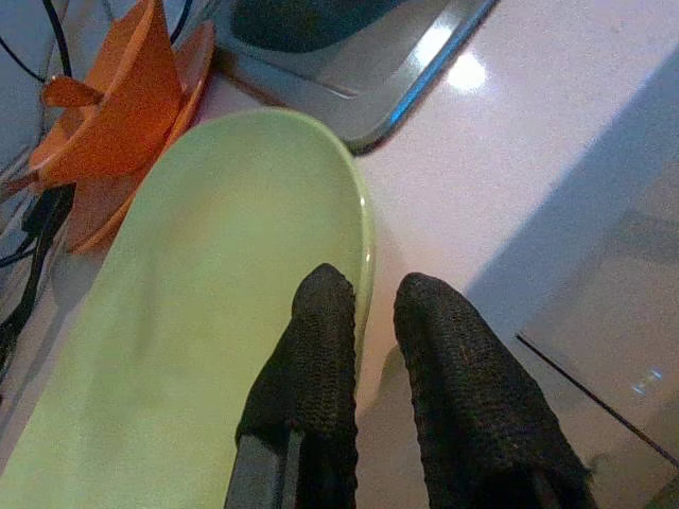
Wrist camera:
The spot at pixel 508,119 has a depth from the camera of 5.3 in.
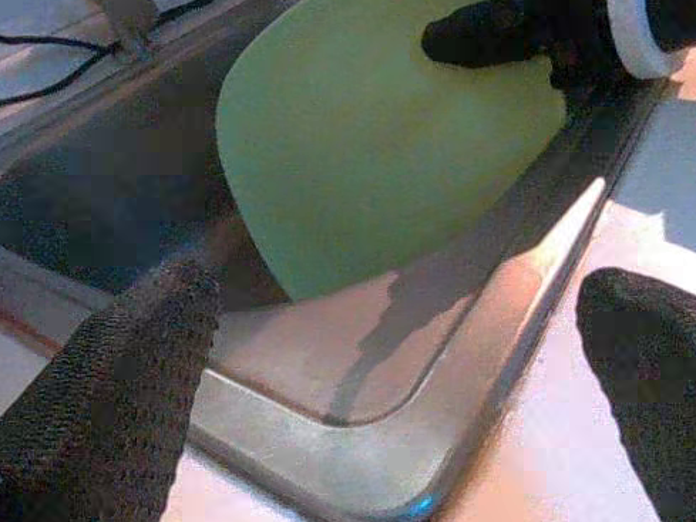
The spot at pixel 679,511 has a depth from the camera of 2.9 in.
